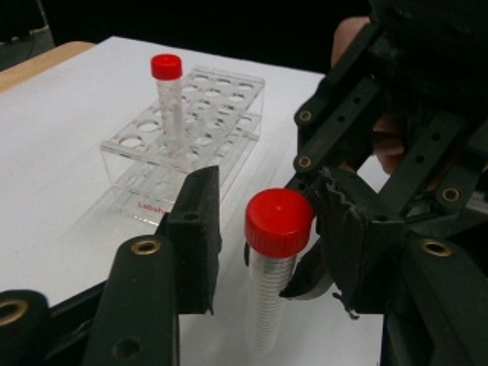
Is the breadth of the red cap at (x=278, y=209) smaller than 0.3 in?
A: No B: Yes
A
